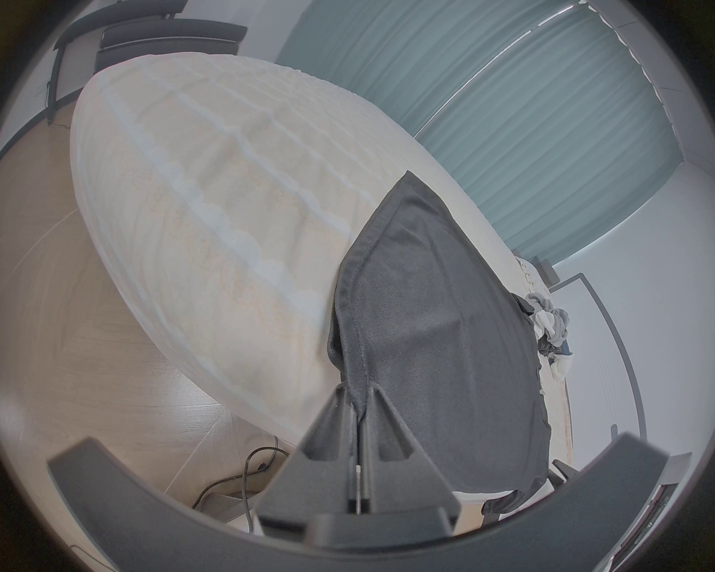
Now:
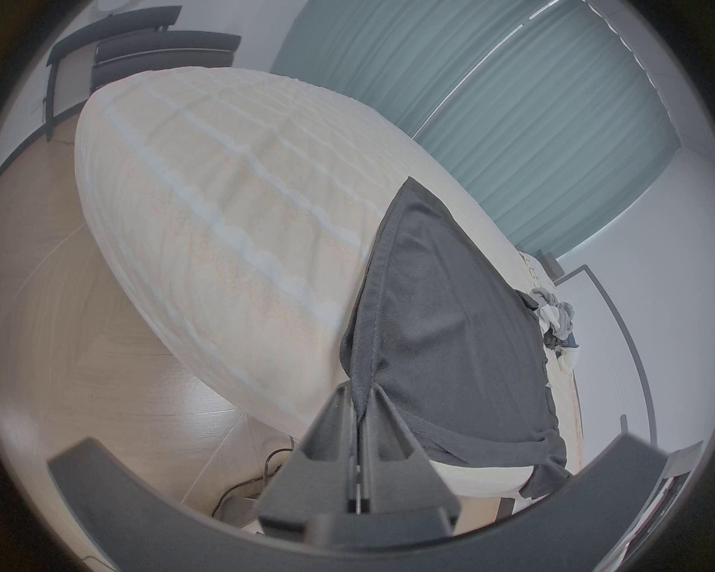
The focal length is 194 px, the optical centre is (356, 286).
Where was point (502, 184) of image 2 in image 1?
[502, 189]
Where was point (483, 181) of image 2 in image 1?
[482, 184]
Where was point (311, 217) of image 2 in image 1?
[298, 200]
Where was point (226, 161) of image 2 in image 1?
[213, 139]
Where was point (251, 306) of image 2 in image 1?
[221, 289]
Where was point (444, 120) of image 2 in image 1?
[447, 121]
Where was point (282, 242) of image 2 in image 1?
[262, 223]
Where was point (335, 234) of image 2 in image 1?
[323, 219]
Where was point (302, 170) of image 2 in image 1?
[294, 154]
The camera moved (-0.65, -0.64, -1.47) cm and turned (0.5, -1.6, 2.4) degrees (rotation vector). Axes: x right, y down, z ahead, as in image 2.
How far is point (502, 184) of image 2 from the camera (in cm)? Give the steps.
In image 1: (502, 189)
Lens distortion: too large to triangulate
Depth ≈ 121.4 cm
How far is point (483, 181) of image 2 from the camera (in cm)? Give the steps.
In image 1: (482, 184)
Lens distortion: too large to triangulate
Depth ≈ 126.5 cm
